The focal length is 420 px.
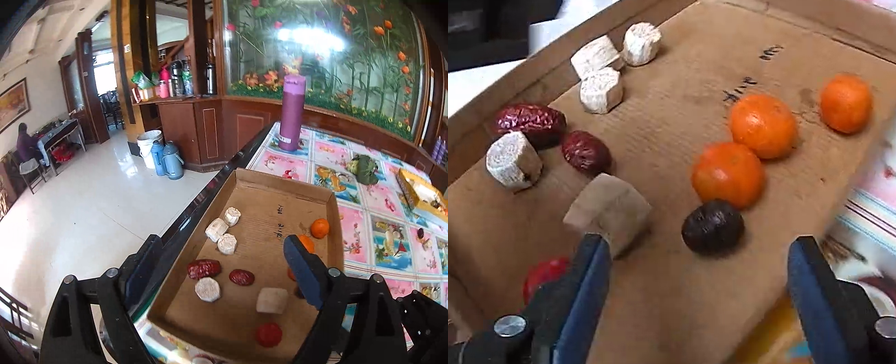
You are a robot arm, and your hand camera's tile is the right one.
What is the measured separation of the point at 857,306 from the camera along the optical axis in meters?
0.084

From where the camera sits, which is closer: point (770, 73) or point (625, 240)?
point (625, 240)

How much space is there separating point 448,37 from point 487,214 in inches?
7.00

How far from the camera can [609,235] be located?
178 mm

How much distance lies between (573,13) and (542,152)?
1896mm

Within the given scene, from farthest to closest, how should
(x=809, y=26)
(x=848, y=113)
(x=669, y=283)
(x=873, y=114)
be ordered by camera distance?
1. (x=809, y=26)
2. (x=873, y=114)
3. (x=848, y=113)
4. (x=669, y=283)

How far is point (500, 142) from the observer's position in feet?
0.757

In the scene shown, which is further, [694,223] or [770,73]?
[770,73]

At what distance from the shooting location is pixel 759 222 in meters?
0.200

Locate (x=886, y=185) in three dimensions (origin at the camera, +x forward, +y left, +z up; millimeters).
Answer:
(205, -114, -4)

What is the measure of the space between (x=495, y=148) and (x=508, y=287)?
0.081 metres

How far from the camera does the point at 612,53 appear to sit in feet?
0.887

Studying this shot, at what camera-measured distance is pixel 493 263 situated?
0.205 meters

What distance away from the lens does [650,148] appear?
0.238 metres

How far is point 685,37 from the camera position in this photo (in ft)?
1.003

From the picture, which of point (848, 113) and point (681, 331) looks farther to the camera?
point (848, 113)

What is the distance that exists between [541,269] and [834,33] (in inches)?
9.92

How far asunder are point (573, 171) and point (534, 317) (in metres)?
0.159

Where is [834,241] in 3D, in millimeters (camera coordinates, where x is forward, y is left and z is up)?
(191, -77, -30)

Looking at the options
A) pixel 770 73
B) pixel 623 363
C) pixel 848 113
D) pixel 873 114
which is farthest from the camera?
pixel 770 73

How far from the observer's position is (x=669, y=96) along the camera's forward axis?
26.5cm

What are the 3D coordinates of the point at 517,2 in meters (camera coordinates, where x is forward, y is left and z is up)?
(0.072, 0.030, 0.034)

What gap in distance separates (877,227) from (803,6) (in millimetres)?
181
